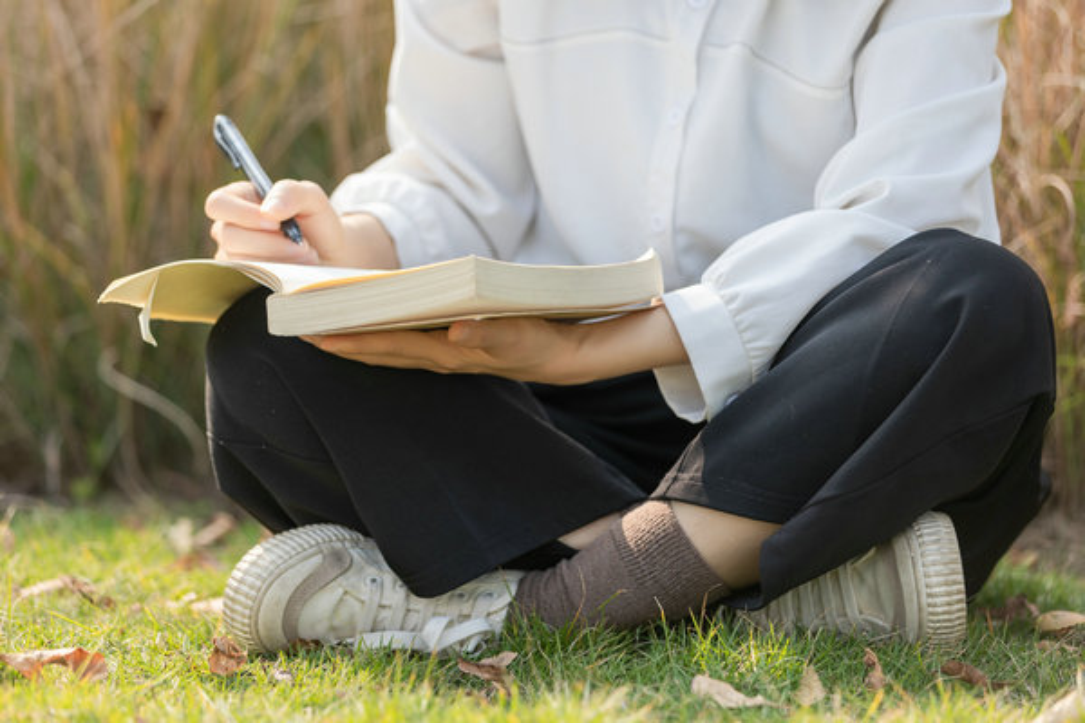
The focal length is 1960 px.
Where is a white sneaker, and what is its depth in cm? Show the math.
Pixel: (353, 597)
Opposite edges: (226, 582), (505, 615)
Span in pixels = sqrt((505 - 226)^2 + (615 - 582)^2) = 281 px
Physical span: about 19.2 cm
Distance = focal length * physical span / span in pixels = 1960 * 19.2 / 281 = 133.9 cm
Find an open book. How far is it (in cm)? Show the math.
Pixel: (386, 295)
Opposite edges: (98, 300), (662, 290)
Span in pixels = sqrt((662 - 98)^2 + (300 - 290)^2) = 564 px
Physical span: about 34.6 cm
Distance = focal length * physical span / span in pixels = 1960 * 34.6 / 564 = 120.2 cm
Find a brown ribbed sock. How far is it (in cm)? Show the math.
Pixel: (624, 575)
Opposite edges: (516, 600), (702, 559)
Span in pixels = sqrt((702 - 516)^2 + (600 - 559)^2) = 190 px
Physical span: about 12.8 cm
Distance = focal length * physical span / span in pixels = 1960 * 12.8 / 190 = 132.0 cm
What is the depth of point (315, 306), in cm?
120.4
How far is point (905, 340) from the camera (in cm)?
126.4
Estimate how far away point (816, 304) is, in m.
1.340
